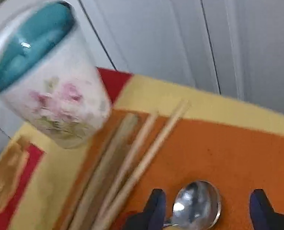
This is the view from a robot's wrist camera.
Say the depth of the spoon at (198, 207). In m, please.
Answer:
Relative to the camera, the spoon at (198, 207) sits at a depth of 0.139 m.
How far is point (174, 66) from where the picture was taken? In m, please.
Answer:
Point (174, 66) lies at roughly 0.694 m from the camera.
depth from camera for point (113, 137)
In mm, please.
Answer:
The depth of point (113, 137) is 243 mm.
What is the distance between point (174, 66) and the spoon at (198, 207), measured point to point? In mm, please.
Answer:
Point (174, 66) and the spoon at (198, 207) are 598 mm apart.
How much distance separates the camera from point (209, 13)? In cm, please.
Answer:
Point (209, 13) appears at a camera distance of 46.6 cm.
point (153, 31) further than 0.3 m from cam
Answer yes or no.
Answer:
yes
